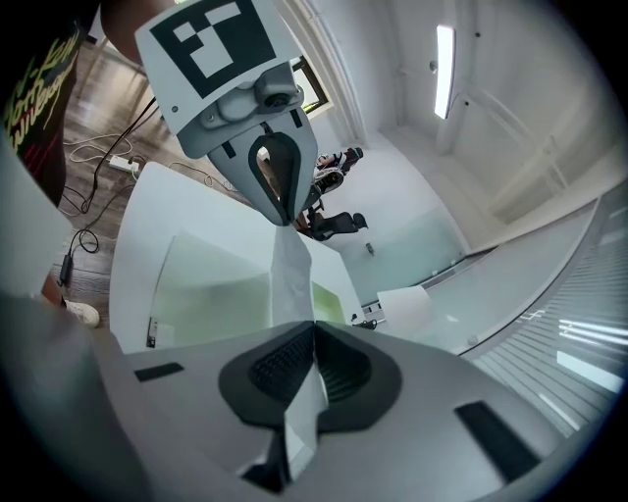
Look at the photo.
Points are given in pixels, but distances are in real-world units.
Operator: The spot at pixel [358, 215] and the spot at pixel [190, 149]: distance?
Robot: I get 210.3cm.
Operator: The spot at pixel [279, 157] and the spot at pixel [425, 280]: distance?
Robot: I get 263.9cm.
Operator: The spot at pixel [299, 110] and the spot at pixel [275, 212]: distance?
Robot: I get 9.3cm.
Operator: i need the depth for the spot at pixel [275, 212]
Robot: About 13.6cm.
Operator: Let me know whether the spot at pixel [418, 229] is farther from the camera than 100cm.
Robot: yes
